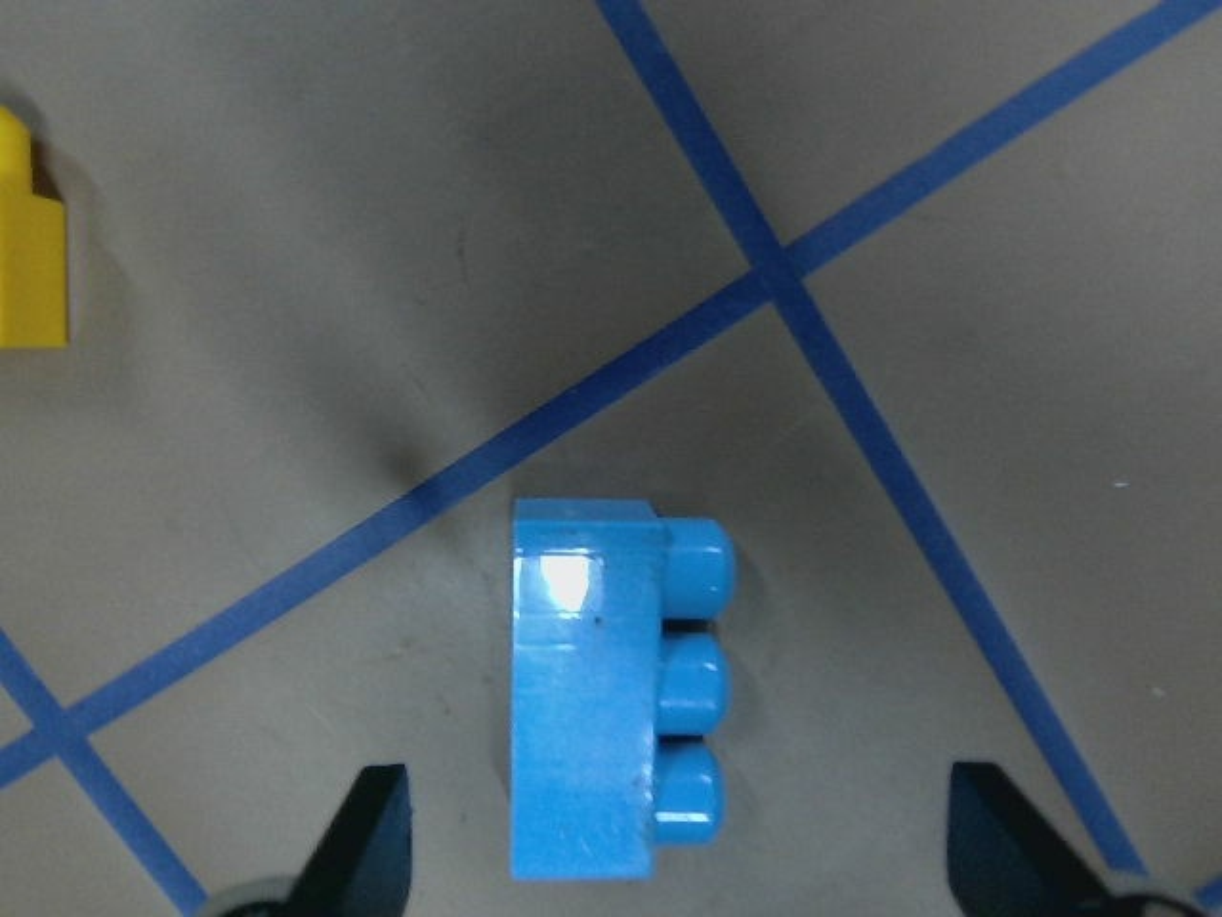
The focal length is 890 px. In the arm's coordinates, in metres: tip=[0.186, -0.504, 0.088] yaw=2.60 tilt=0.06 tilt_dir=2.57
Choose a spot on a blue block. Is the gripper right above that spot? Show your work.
Blue block: at (617, 698)
Where the gripper would land: (651, 661)
Error right in the picture ≈ -0.009 m
Error up in the picture ≈ -0.009 m
Picture right, in the arm's axes = (cos(yaw), sin(yaw)) = (cos(2.60), sin(2.60)) = (-0.857, 0.516)
Picture up, in the arm's axes = (-sin(yaw), cos(yaw)) = (-0.516, -0.857)
Move = error right · picture right + error up · picture up = -0.009 · (-0.857, 0.516) + (-0.009) · (-0.516, -0.857) = (0.012, 0.003) m
Target = tip + move = (0.186, -0.504) + (0.012, 0.003) = (0.198, -0.501) m
Distance to move = √(0.012² + 0.003²) = 0.012 m
Lined up (within 0.02 m)? 0.012 < 0.02, so yes
